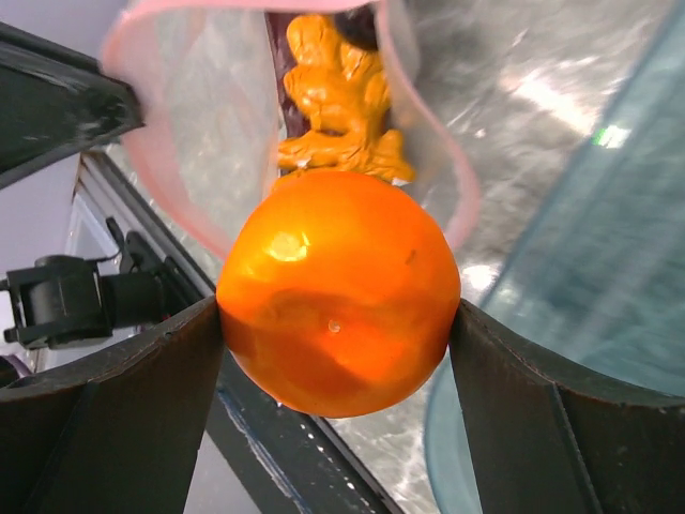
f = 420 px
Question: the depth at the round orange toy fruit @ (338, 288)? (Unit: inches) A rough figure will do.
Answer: 5in

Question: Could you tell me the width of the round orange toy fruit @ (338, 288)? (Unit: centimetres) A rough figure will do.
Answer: 7cm

